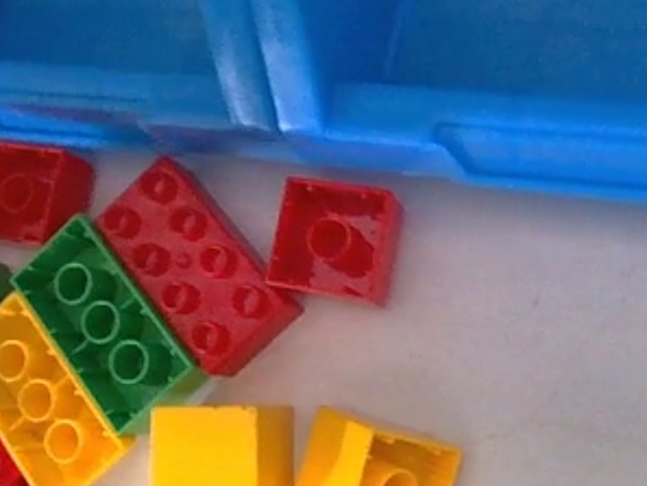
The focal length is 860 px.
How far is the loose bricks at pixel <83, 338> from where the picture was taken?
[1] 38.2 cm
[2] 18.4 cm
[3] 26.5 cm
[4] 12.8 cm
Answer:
3
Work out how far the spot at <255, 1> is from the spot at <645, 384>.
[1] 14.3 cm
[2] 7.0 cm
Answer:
1
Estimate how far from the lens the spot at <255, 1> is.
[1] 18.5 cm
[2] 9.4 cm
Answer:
1
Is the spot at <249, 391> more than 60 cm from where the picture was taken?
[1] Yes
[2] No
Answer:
2
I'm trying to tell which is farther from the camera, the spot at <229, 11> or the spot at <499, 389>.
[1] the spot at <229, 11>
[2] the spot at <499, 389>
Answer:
2
